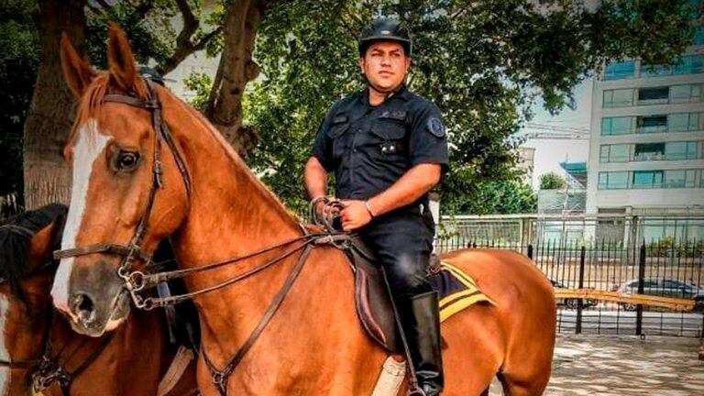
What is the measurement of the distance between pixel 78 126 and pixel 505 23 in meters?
11.4

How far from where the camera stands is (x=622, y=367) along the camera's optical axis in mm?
12406

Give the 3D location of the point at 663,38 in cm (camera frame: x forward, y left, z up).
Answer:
(1183, -548, 282)

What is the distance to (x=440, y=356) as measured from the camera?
3402 mm

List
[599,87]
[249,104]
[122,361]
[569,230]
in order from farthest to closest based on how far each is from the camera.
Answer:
[599,87], [569,230], [249,104], [122,361]

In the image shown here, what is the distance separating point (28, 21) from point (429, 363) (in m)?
15.2

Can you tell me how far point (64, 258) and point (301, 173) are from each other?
16837mm

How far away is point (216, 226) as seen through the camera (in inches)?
116

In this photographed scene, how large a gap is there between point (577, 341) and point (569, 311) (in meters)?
13.5

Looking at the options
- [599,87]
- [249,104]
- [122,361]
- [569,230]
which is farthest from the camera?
[599,87]

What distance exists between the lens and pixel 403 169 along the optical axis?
3525 millimetres

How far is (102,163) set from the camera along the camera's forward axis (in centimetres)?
248

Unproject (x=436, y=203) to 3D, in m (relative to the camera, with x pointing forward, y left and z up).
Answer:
(16.52, -2.08, -0.15)

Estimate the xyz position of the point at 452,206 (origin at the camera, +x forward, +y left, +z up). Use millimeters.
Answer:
(20062, -2996, -260)

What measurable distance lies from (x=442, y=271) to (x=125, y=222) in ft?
6.91

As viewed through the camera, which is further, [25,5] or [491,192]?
[491,192]

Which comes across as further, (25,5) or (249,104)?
(249,104)

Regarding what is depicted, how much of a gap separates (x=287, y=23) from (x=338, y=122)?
10.4 m

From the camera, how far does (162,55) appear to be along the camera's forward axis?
14766 millimetres

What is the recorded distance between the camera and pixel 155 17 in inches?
611

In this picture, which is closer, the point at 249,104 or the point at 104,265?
the point at 104,265

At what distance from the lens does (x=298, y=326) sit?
298cm

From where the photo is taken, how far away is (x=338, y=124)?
3.72 meters
